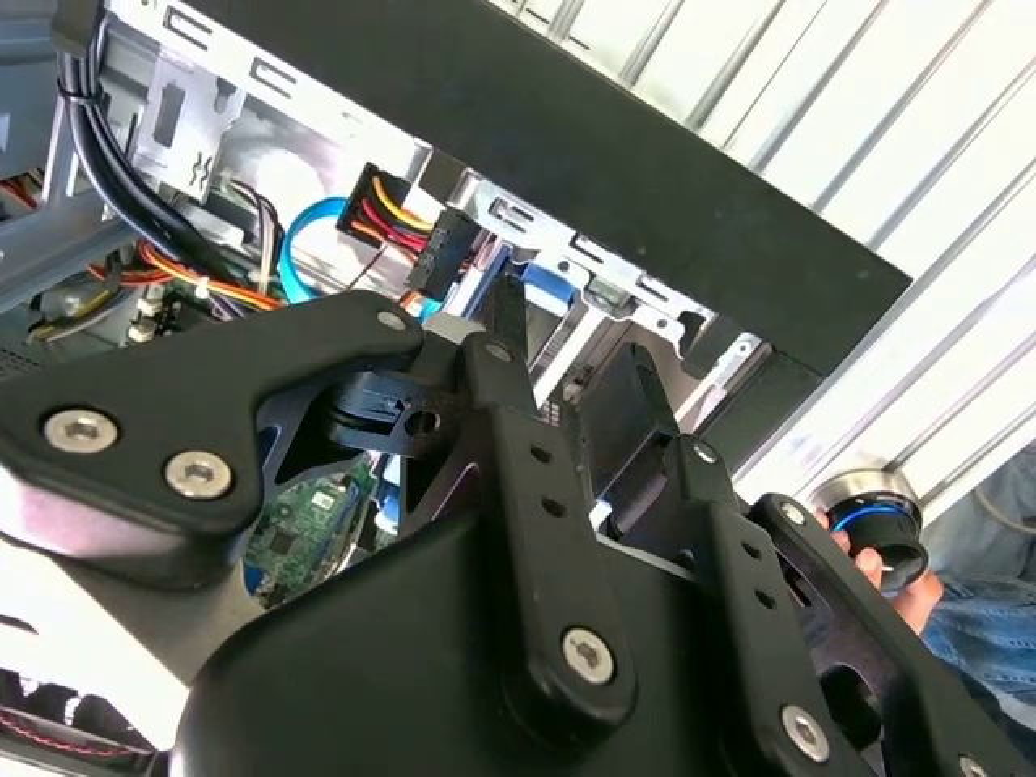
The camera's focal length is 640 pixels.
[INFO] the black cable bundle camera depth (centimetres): 21.2
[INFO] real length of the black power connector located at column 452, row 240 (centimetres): 2.4
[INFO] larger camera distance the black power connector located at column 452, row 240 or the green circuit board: green circuit board
